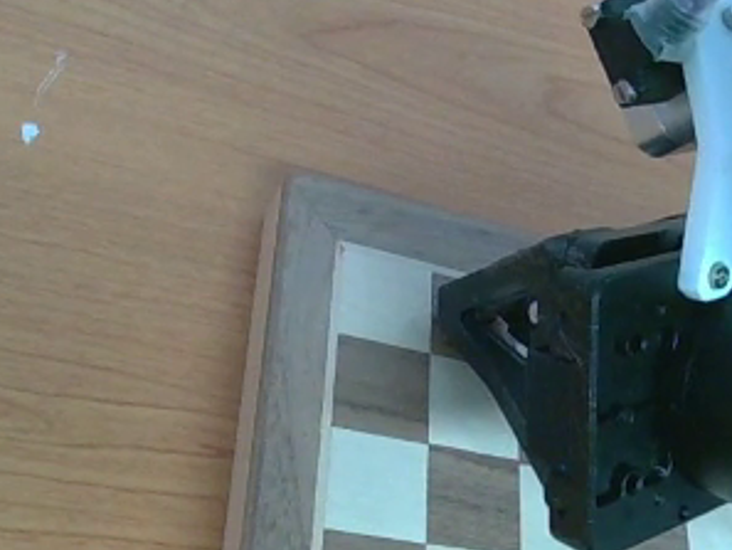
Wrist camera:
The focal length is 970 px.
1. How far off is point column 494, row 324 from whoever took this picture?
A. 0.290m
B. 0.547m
A
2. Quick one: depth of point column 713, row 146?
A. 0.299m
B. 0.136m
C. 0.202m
C
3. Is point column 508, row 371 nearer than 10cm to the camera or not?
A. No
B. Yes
A
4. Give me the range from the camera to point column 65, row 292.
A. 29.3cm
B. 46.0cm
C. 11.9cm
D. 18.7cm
A
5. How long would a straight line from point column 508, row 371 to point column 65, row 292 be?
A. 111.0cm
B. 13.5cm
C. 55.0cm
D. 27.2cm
B
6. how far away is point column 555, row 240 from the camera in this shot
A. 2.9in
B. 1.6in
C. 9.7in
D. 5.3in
C
